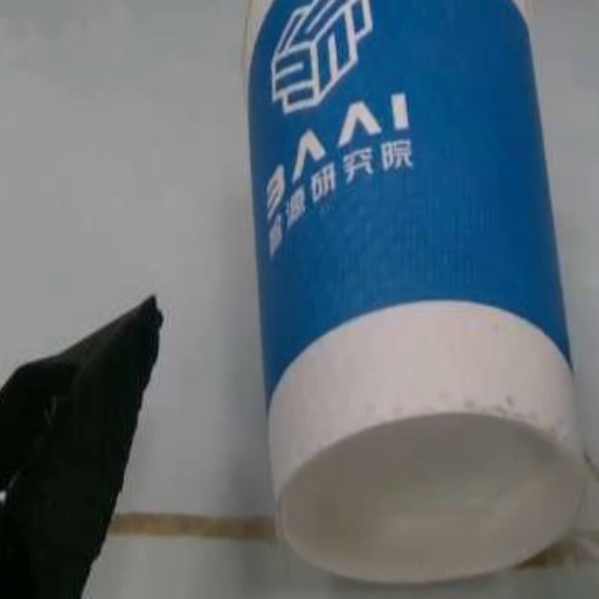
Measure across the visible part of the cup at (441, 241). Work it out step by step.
True span: about 6.0 cm
Edges: (255, 254), (555, 234)
Span in the image = sqrt((555 - 255)^2 + (254 - 234)^2) = 301 px
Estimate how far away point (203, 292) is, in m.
0.170
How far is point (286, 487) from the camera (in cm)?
9.1
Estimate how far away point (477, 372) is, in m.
0.084
